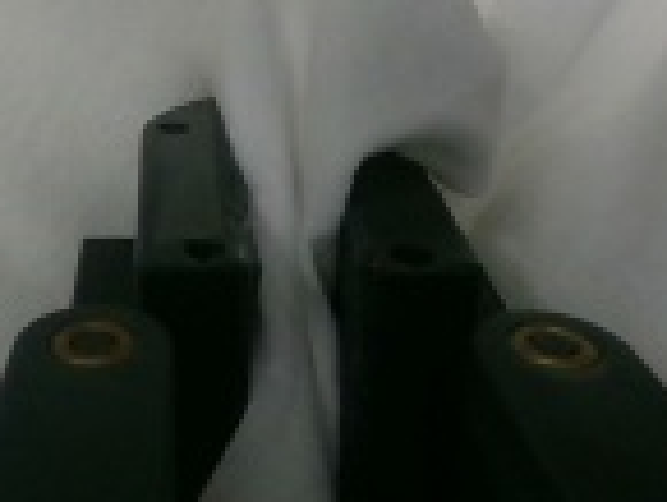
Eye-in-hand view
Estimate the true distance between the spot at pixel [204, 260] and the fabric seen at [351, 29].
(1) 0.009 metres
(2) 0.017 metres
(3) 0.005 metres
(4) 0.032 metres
(4)
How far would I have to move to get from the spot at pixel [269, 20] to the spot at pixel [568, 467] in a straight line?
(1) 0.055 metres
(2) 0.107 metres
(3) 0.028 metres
(1)
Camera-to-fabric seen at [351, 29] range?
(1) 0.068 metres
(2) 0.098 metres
(2)
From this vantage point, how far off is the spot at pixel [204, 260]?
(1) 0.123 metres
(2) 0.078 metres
(2)
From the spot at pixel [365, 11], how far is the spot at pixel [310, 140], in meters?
0.015 metres
